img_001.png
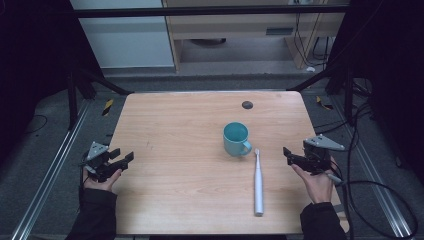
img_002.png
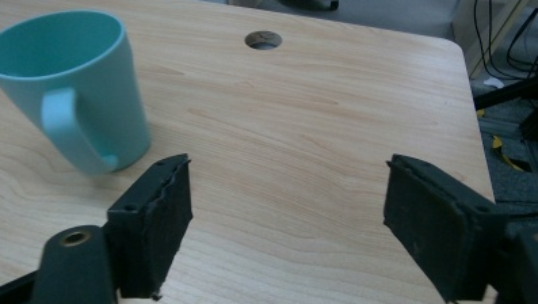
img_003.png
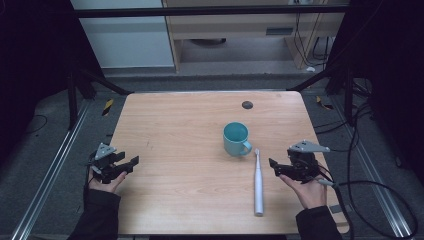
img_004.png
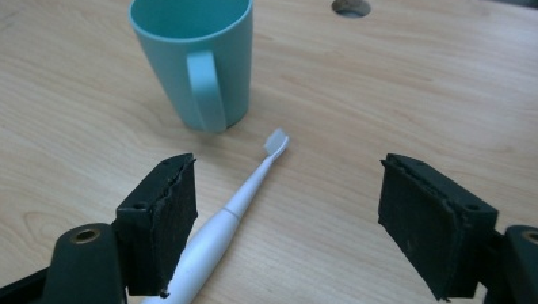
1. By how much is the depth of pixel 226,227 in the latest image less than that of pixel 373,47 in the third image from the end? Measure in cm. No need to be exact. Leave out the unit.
18
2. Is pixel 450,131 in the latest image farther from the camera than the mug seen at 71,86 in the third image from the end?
Yes
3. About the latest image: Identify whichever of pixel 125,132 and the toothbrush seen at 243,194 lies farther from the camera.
pixel 125,132
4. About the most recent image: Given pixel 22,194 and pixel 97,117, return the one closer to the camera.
pixel 22,194
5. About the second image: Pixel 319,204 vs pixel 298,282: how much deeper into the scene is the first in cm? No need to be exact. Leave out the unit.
4
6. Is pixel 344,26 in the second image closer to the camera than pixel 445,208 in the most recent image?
No
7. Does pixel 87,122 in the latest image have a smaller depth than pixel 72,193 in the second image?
No
